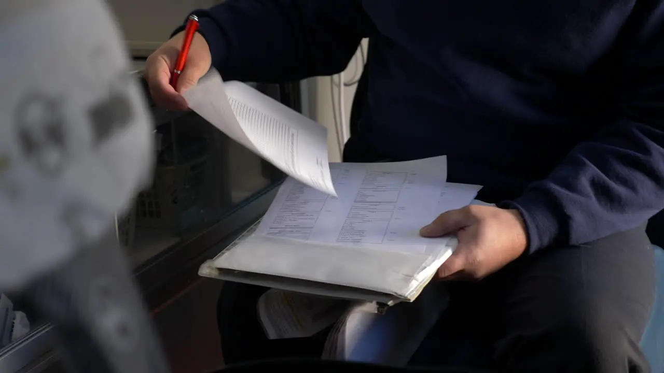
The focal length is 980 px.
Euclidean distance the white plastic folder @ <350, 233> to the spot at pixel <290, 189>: 15.2 centimetres
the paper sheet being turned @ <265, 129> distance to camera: 118.7 centimetres
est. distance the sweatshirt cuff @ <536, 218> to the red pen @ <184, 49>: 48.0 centimetres
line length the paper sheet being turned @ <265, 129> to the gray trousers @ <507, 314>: 36.1 centimetres
